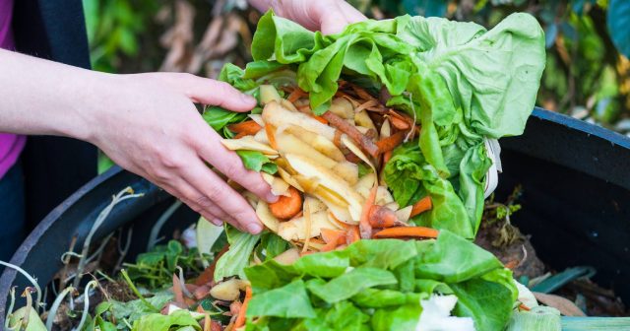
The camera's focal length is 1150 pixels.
**What depth would a depth sensor at the camera report for the orange carrot peel @ (407,232)?**
Approximately 1.22 m.

**please estimate depth for the leafy greens @ (419,86)**
Approximately 1.19 m.

